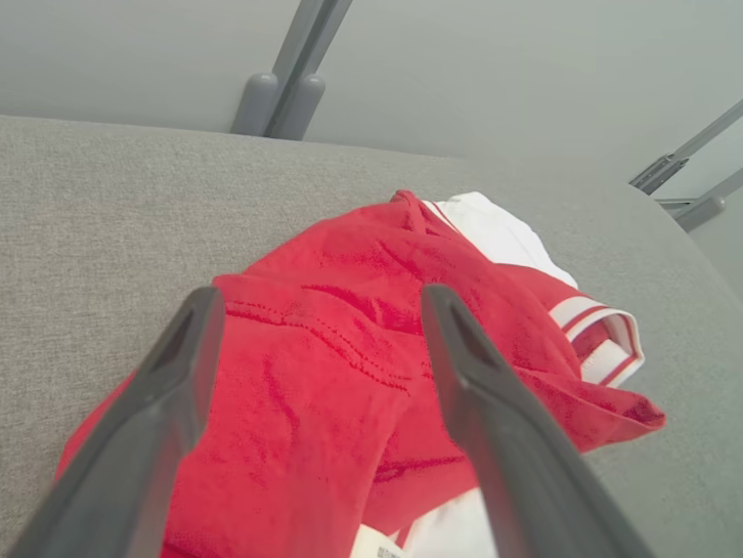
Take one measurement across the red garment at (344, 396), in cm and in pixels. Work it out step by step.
Physical size ~ 14.1 cm
Endpoints: (267, 255), (412, 520)
Size in pixels = sqrt((412 - 267)**2 + (520 - 255)**2) = 302 px
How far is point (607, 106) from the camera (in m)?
0.927
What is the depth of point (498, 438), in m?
0.071
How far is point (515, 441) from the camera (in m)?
0.069
